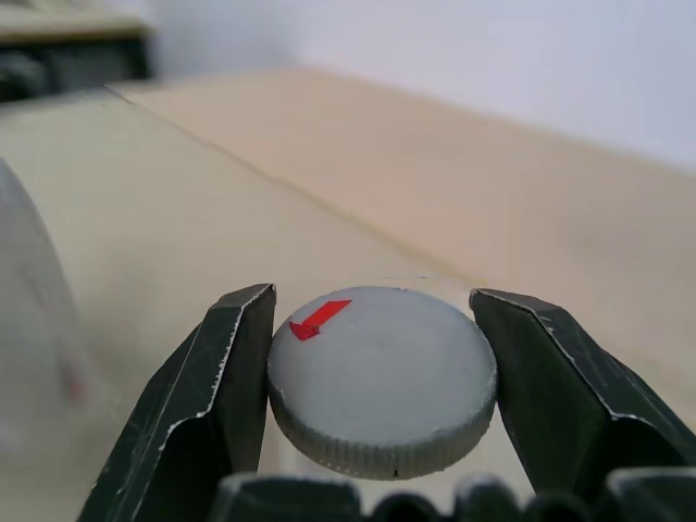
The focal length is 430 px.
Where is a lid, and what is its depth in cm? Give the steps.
Location: (381, 376)
Edge pixels: (269, 382), (496, 382)
Size in the image = 496 - 269 = 227 px
Physical size ≈ 4.3 cm
Distance = focal length · physical size / size in the image = 430 · 4.3 / 227 = 8.1 cm
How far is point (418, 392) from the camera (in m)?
0.077
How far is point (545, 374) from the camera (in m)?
0.070
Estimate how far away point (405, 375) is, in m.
0.080
